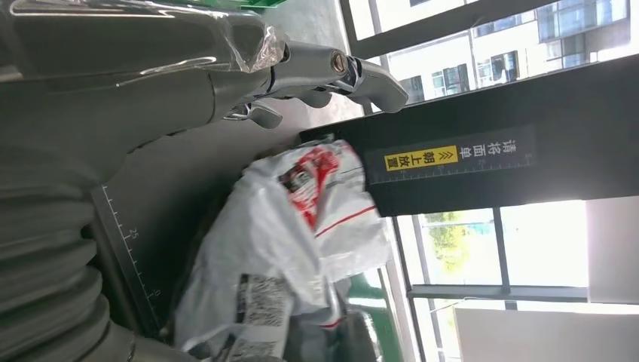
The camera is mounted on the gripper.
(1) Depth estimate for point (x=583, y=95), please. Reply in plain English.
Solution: I'd estimate 34.1 centimetres.
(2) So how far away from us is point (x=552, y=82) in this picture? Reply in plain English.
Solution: The depth is 35.1 centimetres.
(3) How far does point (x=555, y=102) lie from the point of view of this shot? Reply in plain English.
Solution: Roughly 35.3 centimetres from the viewpoint.
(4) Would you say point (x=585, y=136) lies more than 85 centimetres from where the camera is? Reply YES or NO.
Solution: NO
